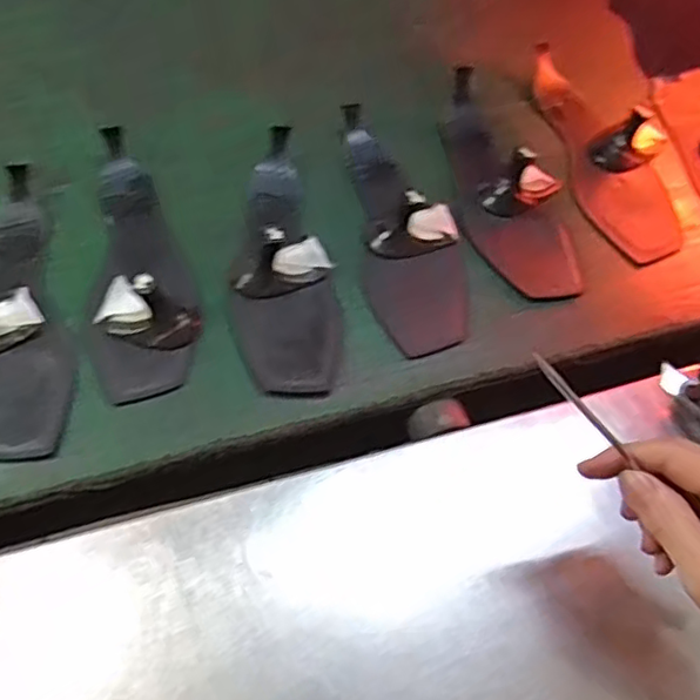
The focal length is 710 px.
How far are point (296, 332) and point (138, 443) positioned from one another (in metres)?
0.137

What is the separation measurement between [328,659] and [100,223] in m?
0.370

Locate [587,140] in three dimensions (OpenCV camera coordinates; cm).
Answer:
(22.1, -19.5, 65.9)

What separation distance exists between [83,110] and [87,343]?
0.248m

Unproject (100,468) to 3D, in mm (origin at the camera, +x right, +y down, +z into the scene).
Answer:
(-164, 78, 467)

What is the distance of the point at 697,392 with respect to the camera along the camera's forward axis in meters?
0.481

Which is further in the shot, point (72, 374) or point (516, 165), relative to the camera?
point (516, 165)

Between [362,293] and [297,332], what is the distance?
6.2 cm

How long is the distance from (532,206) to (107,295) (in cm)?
34.9

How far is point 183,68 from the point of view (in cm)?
67.4

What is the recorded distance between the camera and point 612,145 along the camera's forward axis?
645mm

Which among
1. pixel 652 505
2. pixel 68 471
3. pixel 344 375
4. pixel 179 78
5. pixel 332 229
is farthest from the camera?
pixel 179 78

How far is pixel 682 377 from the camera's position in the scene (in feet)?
1.631

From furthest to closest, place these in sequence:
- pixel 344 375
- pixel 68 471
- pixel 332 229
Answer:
pixel 332 229 → pixel 344 375 → pixel 68 471

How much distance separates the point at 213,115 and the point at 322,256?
19.0 cm

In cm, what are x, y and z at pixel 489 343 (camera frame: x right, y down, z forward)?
(10.5, -0.5, 53.3)

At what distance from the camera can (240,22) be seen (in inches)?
28.11

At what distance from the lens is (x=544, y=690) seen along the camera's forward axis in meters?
0.409

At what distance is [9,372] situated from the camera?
49.0cm

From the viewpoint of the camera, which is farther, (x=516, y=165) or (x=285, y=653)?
(x=516, y=165)

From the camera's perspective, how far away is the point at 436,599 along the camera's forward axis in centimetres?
42.2

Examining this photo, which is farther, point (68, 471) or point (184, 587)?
point (68, 471)

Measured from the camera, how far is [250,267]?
54.7 cm
